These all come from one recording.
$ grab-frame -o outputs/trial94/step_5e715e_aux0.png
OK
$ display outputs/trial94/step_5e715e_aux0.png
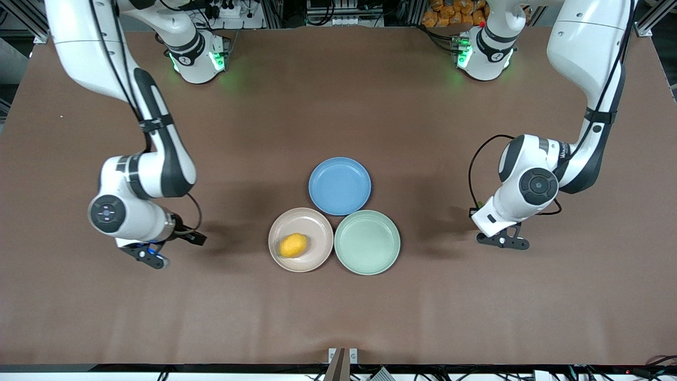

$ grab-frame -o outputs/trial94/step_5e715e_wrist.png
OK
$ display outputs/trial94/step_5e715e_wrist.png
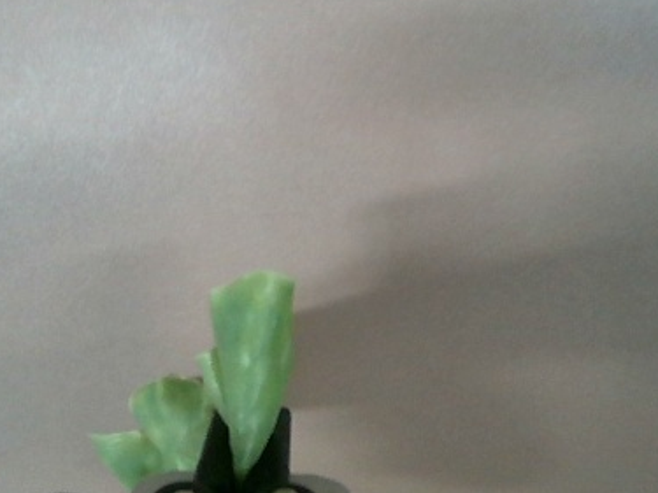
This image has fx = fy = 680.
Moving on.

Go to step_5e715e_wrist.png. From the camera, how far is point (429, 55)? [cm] Approx. 20.6cm
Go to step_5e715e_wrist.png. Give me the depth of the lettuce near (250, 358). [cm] Approx. 13.6cm
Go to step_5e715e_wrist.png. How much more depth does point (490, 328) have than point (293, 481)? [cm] Approx. 9.5cm
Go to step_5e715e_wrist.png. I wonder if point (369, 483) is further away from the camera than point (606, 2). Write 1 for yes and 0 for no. 1
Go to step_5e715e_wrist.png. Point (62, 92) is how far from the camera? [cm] Approx. 21.4cm
